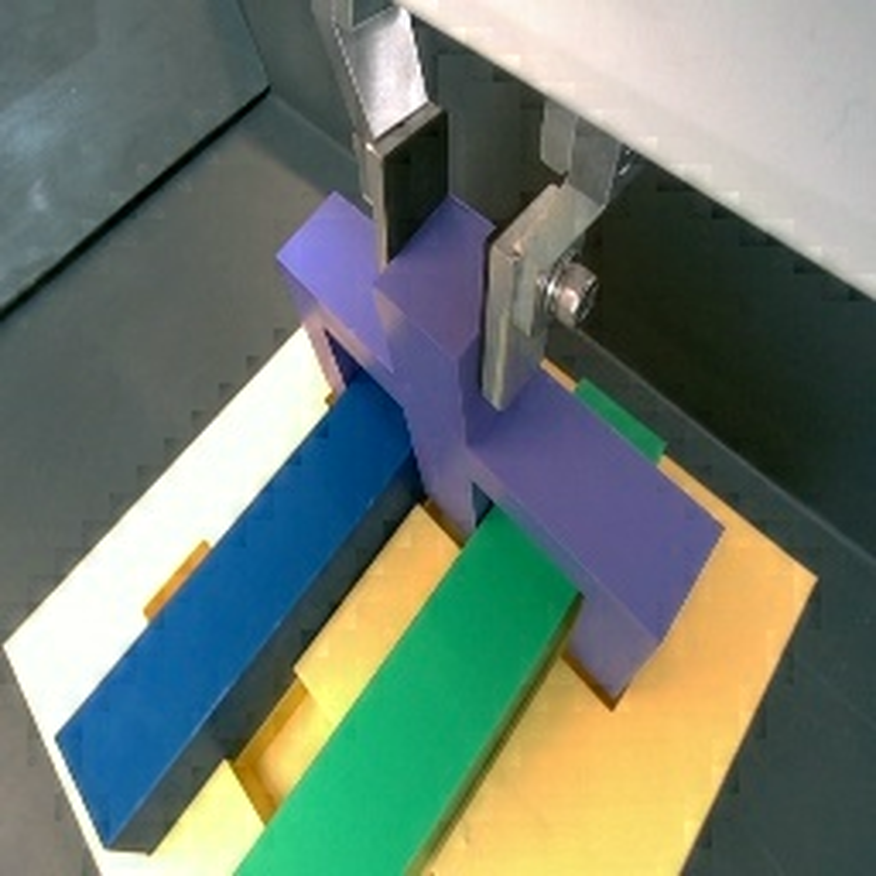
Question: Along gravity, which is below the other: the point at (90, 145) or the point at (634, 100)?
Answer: The point at (90, 145).

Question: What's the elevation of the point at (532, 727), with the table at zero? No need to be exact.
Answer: Approx. 5 centimetres.

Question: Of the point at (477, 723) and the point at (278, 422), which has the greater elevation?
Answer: The point at (477, 723).

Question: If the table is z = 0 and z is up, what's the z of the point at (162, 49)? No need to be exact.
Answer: Approx. 4 centimetres.

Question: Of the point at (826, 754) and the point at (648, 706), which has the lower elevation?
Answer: The point at (826, 754).

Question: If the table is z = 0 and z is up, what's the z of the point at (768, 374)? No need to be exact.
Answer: Approx. 4 centimetres.

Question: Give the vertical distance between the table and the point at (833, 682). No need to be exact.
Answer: Approx. 0 centimetres.

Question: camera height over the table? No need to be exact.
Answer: Approx. 25 centimetres.

